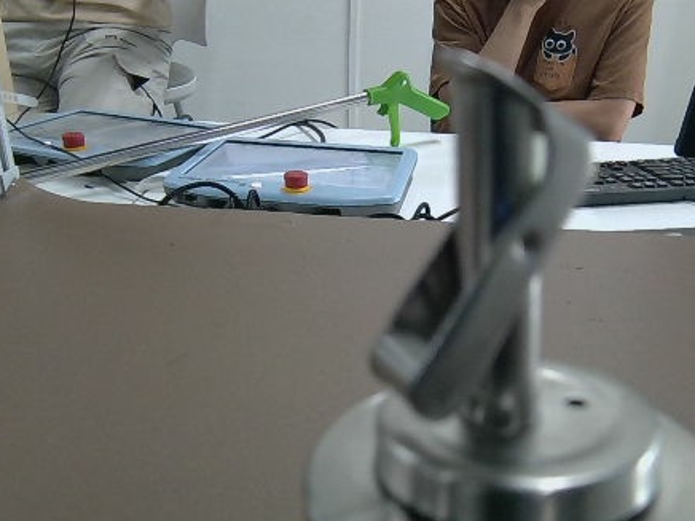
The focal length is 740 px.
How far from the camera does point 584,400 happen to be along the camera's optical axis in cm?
15.4

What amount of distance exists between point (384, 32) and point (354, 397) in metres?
2.178

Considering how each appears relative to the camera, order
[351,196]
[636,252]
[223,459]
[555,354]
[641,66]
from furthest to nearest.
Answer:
[641,66] > [351,196] > [636,252] > [555,354] > [223,459]

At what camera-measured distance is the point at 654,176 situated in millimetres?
1016

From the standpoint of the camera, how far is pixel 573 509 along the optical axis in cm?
13.0

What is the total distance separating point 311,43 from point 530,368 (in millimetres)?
2410

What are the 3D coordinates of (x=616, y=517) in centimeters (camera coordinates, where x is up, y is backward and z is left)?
(-4.8, -13.3, -5.0)

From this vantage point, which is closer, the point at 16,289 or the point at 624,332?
the point at 624,332

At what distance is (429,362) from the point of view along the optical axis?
0.440 feet

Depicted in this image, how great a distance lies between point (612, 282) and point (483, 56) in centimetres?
100.5

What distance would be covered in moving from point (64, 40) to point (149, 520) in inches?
58.14

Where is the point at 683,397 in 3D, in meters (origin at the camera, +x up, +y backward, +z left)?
(-0.074, -0.387, -0.182)

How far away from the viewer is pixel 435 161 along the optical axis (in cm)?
112.5

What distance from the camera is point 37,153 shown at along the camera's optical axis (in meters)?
1.024

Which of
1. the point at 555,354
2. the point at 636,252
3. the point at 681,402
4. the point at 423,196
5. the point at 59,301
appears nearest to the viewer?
the point at 681,402

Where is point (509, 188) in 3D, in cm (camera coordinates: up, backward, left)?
(1.3, -13.1, -2.9)

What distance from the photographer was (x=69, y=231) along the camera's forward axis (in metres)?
0.581

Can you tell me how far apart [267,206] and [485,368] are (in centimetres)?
76.8

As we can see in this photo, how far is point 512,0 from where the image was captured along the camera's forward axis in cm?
142.9

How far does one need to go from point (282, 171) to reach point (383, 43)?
1.572m

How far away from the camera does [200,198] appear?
0.911 m

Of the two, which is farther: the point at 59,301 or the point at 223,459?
the point at 59,301
